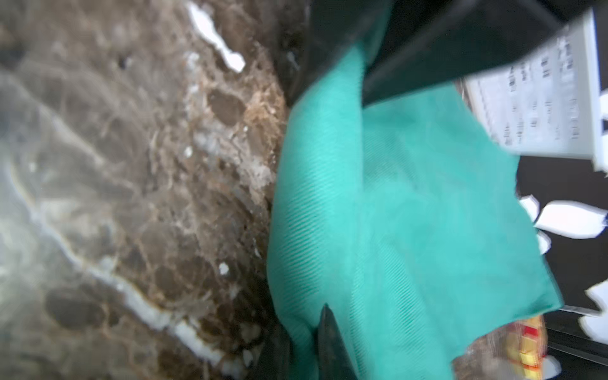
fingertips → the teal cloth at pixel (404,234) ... 8 cm
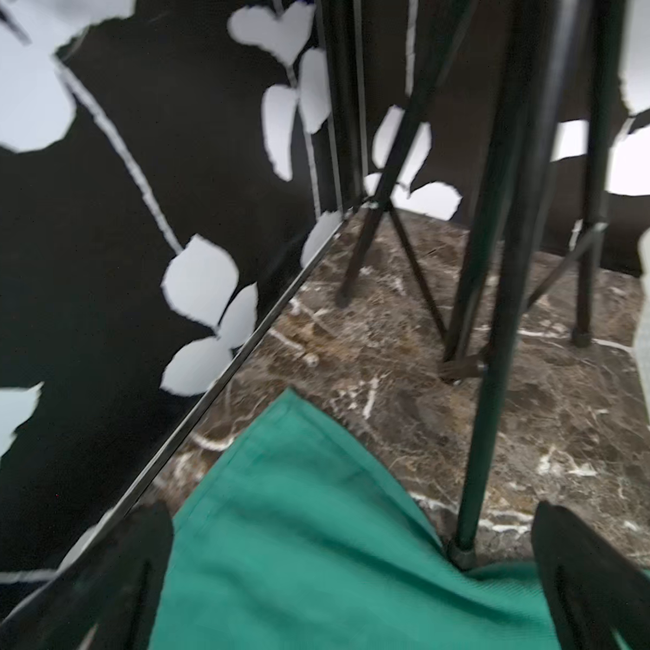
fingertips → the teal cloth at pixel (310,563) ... 20 cm
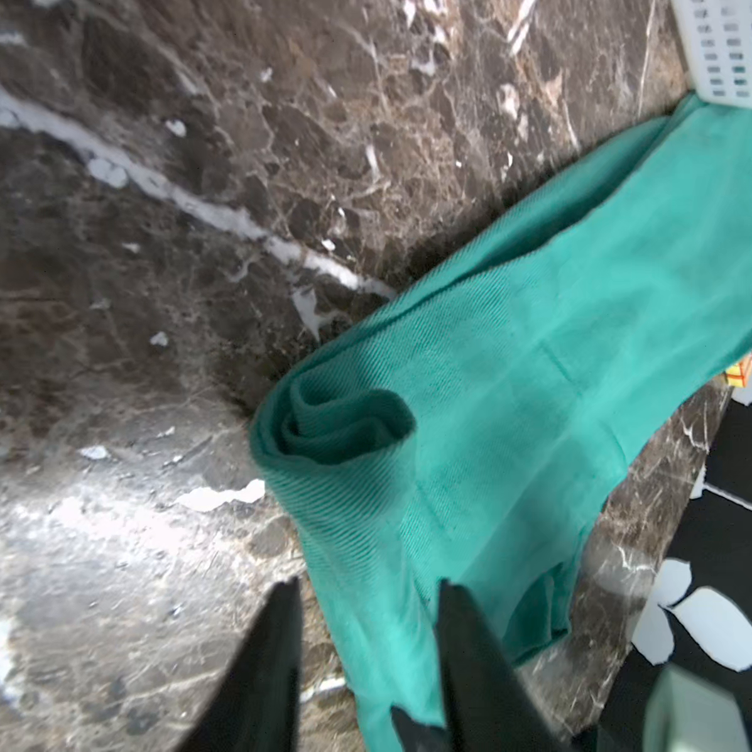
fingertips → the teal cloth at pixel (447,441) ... 10 cm
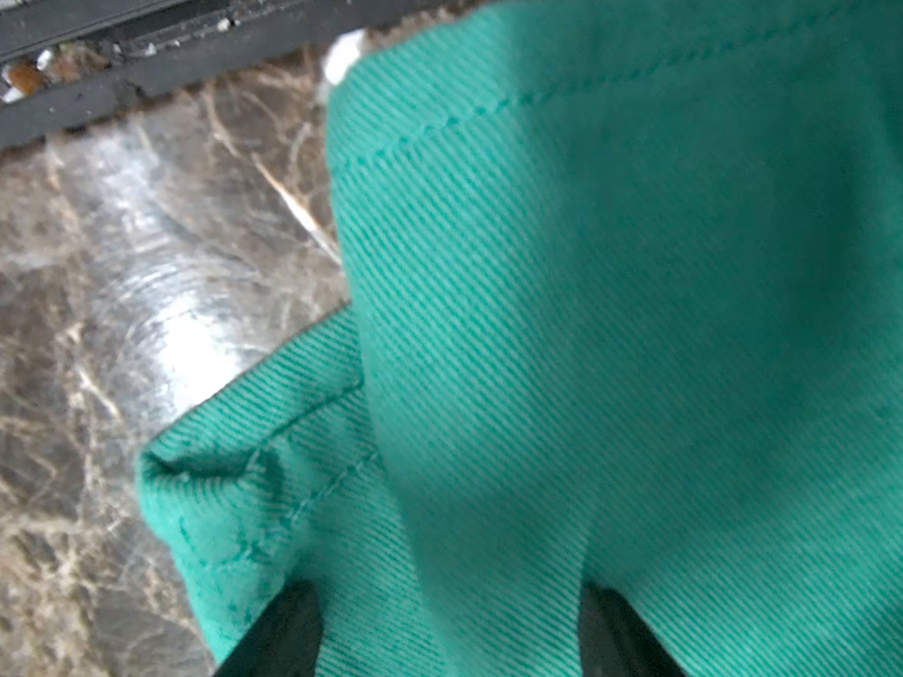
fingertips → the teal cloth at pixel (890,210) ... 11 cm
